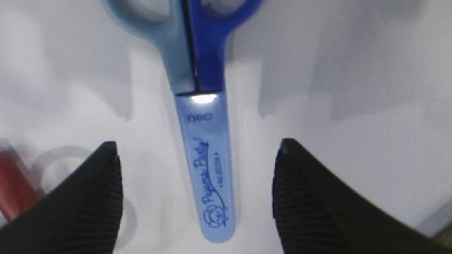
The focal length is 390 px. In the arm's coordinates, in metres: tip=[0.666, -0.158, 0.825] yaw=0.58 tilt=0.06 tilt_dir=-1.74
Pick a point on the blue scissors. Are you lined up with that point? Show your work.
Blue scissors: at (194, 61)
Spot straight below the gripper: (196, 119)
Gap right in the image ~ -0.001 m
Gap up in the image ~ 0.020 m
Image right, in the arm's axes = (cos(yaw), sin(yaw)) = (cos(0.58), sin(0.58)) = (0.836, 0.548)
Image up, in the arm's axes = (-sin(yaw), cos(yaw)) = (-0.548, 0.836)
Move = gap right * image right + gap up * image up = -0.001 * (0.836, 0.548) + 0.020 * (-0.548, 0.836) = (-0.012, 0.016) m
New position = tip + move = (0.666, -0.158) + (-0.012, 0.016) = (0.654, -0.142) m
Length of the move = sqrt((-0.012)**2 + 0.016**2) = 0.02000 m
Lined up (within 0.02 m)? 0.02000 >= 0.02, so no
